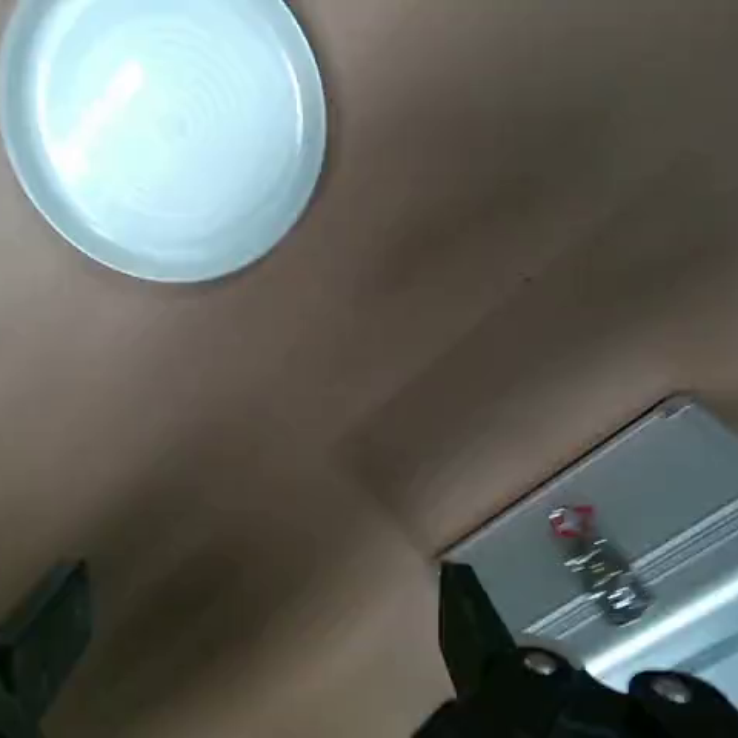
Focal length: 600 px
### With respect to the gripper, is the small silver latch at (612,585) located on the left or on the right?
right

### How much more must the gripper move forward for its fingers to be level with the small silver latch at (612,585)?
22.2 cm

